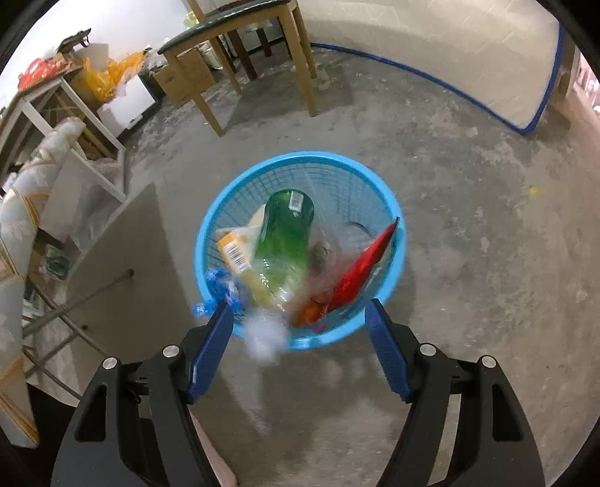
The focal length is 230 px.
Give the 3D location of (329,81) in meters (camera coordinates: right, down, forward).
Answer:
(0.127, -0.650, 0.729)

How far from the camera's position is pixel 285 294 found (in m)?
0.210

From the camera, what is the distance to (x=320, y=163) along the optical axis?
0.937 feet

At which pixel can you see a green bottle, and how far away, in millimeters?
(286, 232), 258 millimeters

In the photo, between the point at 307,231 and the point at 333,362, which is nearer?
the point at 307,231

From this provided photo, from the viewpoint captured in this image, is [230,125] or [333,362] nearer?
[333,362]

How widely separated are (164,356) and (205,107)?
791 mm

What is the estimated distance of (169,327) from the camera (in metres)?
0.480

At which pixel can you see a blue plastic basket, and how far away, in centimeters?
[375, 175], 25.1 centimeters

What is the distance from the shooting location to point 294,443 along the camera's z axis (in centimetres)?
32.0

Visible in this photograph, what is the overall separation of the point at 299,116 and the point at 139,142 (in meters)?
0.950

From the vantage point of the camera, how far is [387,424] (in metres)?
0.299

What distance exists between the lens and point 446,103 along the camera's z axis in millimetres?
560

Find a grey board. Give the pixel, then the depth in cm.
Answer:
(124,270), 60.3 cm

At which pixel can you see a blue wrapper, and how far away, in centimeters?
(217, 281), 25.2 centimeters

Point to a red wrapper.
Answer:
[363, 266]

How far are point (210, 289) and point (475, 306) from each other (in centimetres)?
45.8

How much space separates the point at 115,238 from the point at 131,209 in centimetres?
13.2

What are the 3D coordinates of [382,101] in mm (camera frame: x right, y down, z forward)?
(281, -485, 616)

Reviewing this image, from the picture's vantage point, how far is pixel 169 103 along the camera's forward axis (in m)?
1.093

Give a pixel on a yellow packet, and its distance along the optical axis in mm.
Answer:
[236, 251], 270 mm

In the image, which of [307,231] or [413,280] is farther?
[413,280]

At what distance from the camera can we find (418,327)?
358 mm
